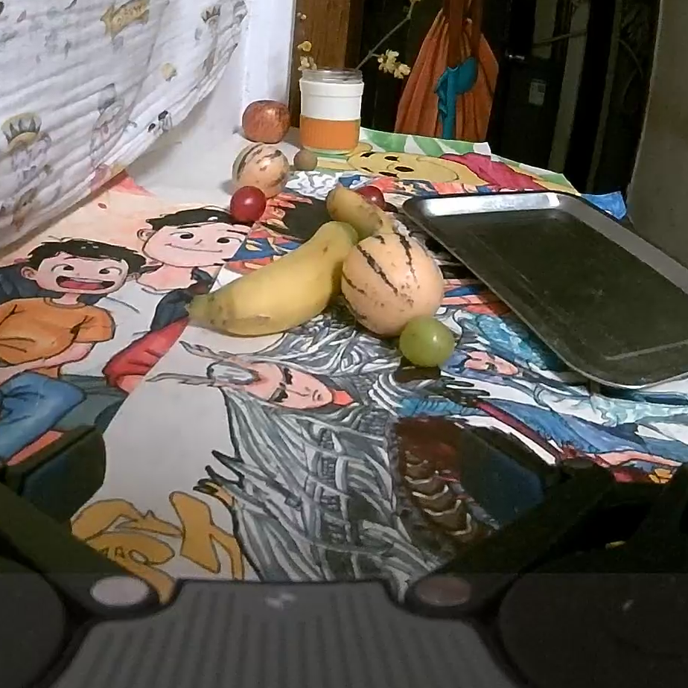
Prompt: Claim one says the green grape at (427,344) is the smaller object; claim two says the striped round fruit at (394,283) is the smaller object. Which is right, claim one or claim two?
Response: claim one

Prompt: Suppose the camera faces due south. Is the yellow banana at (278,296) on the west or east side of the green grape at (427,344)?
Response: east

Prompt: If the image were flipped only top to bottom, which side of the green grape at (427,344) would the yellow banana be on, left or right?
Response: left

